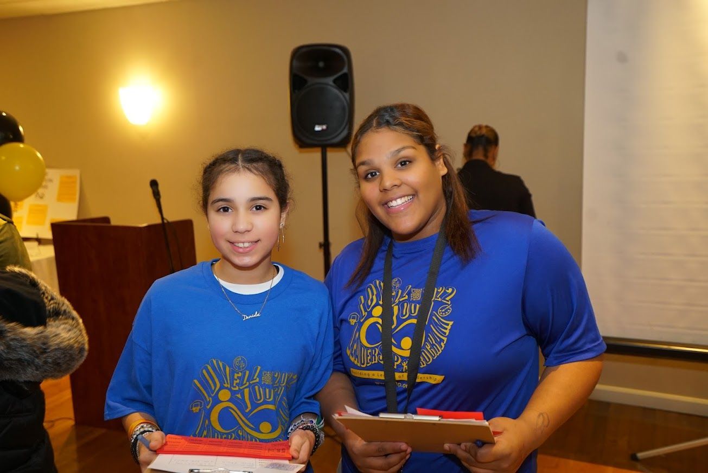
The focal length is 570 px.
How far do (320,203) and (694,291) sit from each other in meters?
2.95

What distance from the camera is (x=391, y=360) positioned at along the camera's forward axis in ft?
4.64

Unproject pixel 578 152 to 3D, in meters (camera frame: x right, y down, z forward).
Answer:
(1.65, -0.62, 4.16)

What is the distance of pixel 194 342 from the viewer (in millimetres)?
1433

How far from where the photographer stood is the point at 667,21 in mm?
3340

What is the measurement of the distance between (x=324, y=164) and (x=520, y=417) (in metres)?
3.37

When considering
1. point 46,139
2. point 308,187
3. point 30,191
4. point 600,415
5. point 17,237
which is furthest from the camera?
point 46,139

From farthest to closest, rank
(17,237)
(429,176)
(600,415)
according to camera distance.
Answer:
(600,415) → (17,237) → (429,176)

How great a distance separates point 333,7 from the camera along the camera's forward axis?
4.76m

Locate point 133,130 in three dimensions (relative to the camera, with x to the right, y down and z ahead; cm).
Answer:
(-224, -107, 573)

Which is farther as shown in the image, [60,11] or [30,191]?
[60,11]

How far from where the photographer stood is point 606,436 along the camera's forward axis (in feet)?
12.0

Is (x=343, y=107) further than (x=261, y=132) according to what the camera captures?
No

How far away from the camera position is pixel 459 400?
1.39 m

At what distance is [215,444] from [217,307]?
367 millimetres

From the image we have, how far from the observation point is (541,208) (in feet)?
14.1

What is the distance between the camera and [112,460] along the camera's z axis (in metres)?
3.42

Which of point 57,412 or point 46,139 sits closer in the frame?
point 57,412

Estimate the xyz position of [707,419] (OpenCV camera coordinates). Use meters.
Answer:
(2.45, 1.27, 3.92)

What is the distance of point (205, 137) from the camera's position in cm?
543

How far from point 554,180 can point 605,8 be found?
49.2 inches

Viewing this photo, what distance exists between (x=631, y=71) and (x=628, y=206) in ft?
2.70

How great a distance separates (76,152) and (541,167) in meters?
4.74
